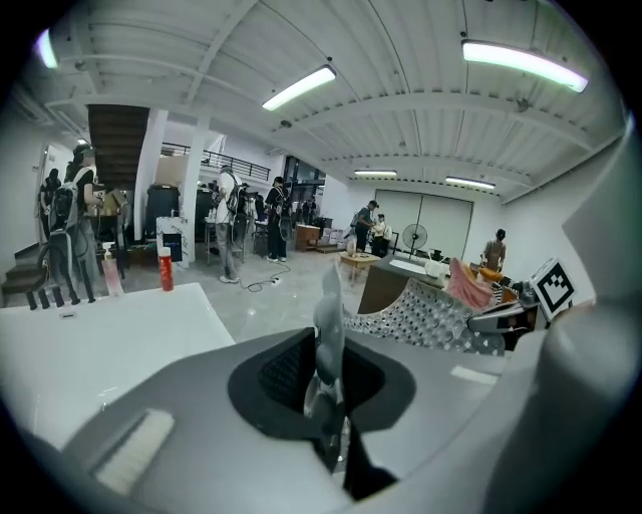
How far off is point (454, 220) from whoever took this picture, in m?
~3.78 m
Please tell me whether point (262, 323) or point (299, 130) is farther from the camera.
point (299, 130)
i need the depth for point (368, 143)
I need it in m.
~2.82 m
